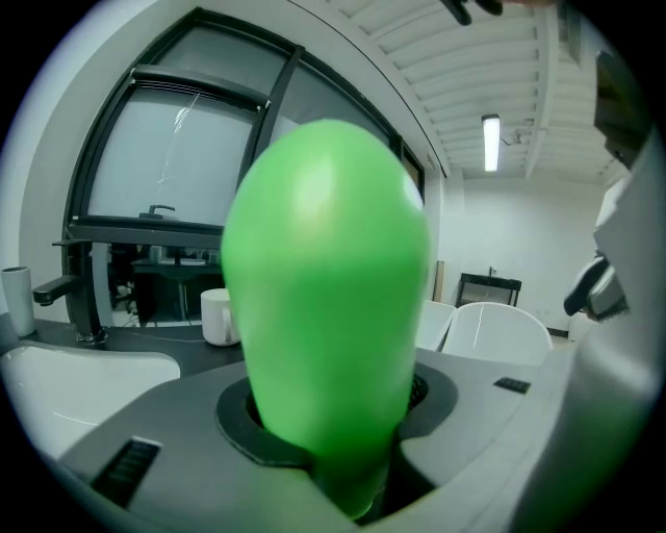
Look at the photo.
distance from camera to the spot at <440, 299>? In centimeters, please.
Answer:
approximately 267.1 centimeters
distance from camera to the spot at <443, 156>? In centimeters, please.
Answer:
approximately 207.0 centimeters
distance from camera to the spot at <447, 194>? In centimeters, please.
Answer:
approximately 252.9 centimeters
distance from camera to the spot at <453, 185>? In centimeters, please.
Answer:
approximately 246.7 centimeters
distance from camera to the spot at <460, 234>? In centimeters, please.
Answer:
approximately 249.1 centimeters
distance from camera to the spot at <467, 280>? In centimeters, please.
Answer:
approximately 215.7 centimeters
